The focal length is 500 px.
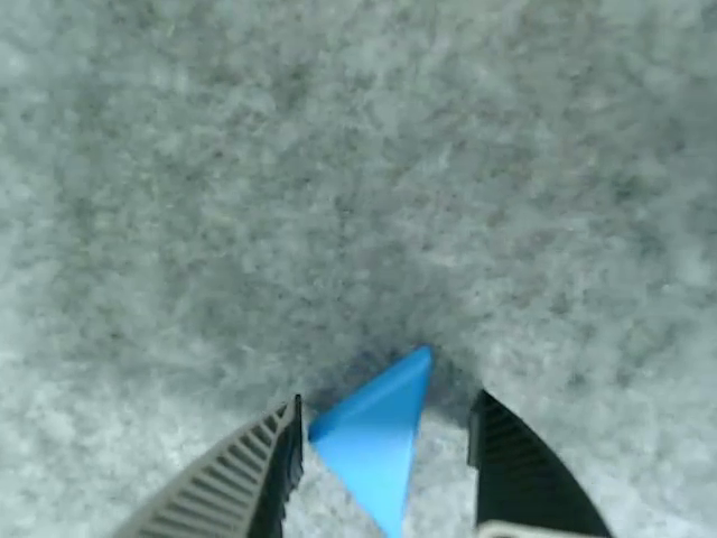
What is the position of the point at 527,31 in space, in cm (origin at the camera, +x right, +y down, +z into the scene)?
(3.2, -4.4, 9.4)

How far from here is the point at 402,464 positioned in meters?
0.113

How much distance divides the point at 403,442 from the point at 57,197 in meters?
0.091

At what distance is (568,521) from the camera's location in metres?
0.073

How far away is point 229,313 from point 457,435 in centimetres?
6.4

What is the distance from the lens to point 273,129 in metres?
0.101

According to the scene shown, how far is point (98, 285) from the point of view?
115 mm

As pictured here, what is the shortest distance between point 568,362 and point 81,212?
114mm

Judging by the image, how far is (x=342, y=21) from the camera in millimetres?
94

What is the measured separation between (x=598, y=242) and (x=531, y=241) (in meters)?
0.014

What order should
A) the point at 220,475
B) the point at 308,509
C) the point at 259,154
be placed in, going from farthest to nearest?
the point at 308,509, the point at 259,154, the point at 220,475

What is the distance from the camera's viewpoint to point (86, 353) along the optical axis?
12.2 centimetres

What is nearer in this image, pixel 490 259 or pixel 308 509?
pixel 490 259

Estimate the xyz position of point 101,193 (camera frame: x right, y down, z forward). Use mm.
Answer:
(-53, -16, 107)

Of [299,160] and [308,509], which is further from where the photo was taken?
[308,509]

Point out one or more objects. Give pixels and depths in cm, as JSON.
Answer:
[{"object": "blue triangle", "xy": [375, 443], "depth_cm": 11.2}]

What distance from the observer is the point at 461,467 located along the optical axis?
5.12 inches

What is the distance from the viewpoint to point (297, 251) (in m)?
0.111
